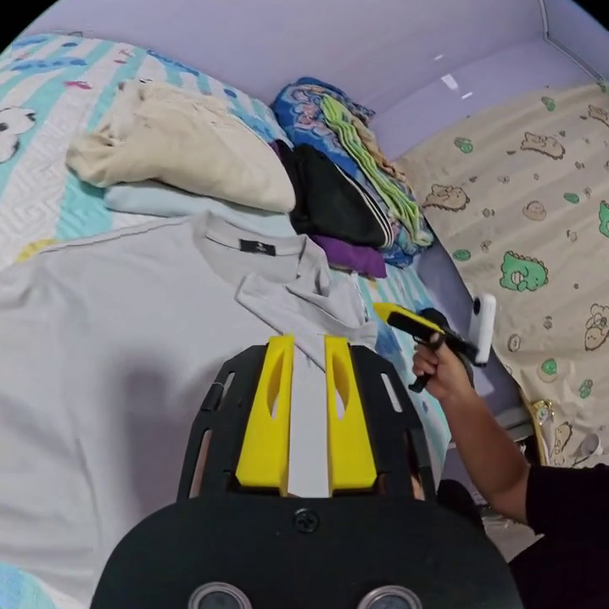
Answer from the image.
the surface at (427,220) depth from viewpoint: 134.3 cm
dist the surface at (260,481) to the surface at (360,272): 72.1 cm
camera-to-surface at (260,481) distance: 5.5 cm
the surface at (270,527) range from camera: 3.9 cm
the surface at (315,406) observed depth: 33.7 cm
